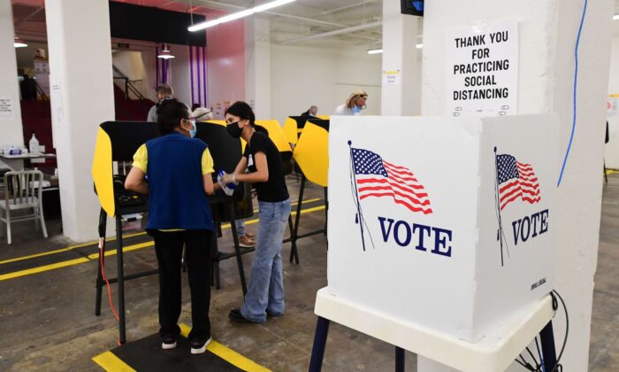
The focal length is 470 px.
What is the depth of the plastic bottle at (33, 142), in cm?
669.9
